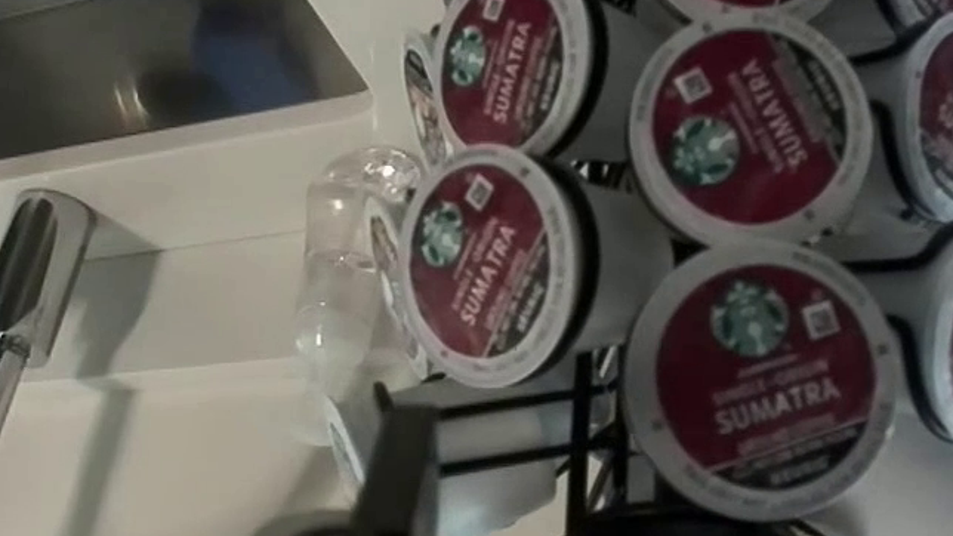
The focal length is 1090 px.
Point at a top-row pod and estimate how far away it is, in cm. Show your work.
Position in the image: (765, 378)
Edge pixels: (721, 514), (802, 249)
Size in pixels = sqrt((802 - 721)**2 + (514 - 249)**2) = 277 px
Real size ~ 4.9 cm
Distance from the camera = focal length * real size / size in pixels = 1090 * 4.9 / 277 = 19.3 cm
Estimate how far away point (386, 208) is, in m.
0.634
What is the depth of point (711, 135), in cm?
21.7
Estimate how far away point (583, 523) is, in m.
0.241
